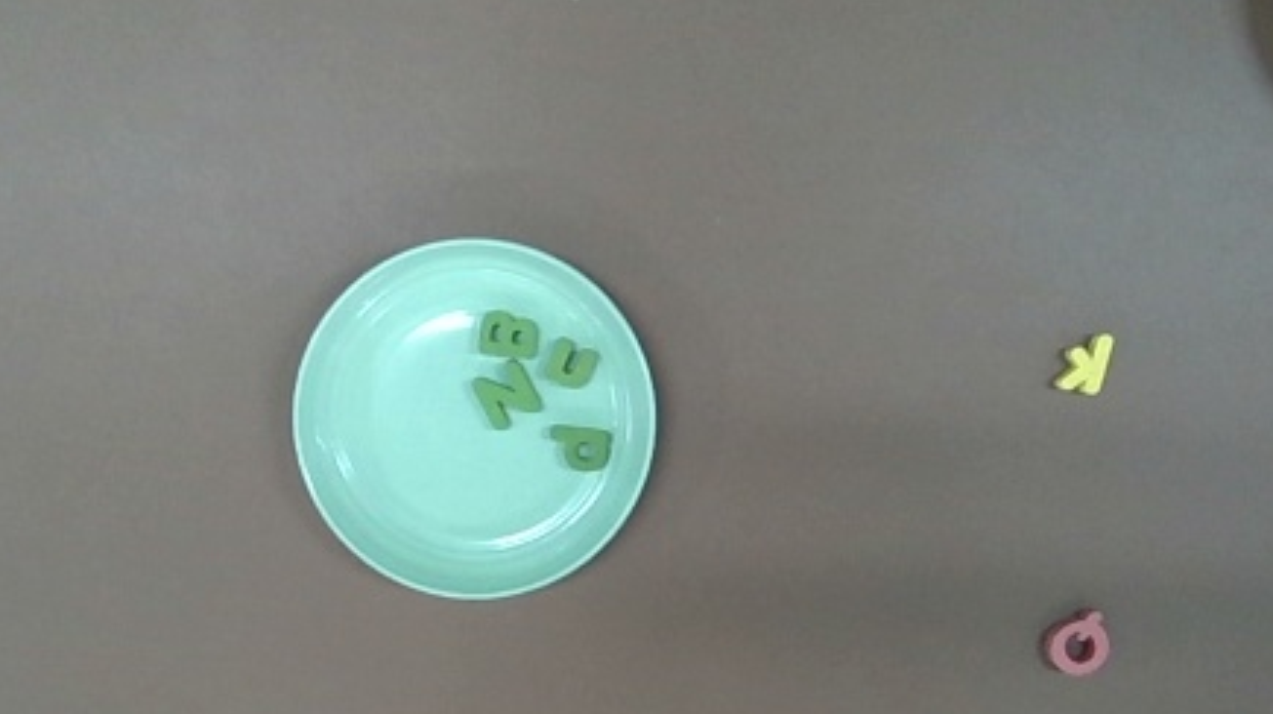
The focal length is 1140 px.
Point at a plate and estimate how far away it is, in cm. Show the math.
Pixel: (475, 393)
Edge pixels: (294, 419), (654, 419)
Size in pixels = 654 - 294 = 360 px
Real size ≈ 19.8 cm
Distance = focal length * real size / size in pixels = 1140 * 19.8 / 360 = 62.7 cm
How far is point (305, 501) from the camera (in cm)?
66.1
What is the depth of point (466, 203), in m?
0.628
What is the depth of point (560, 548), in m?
0.642
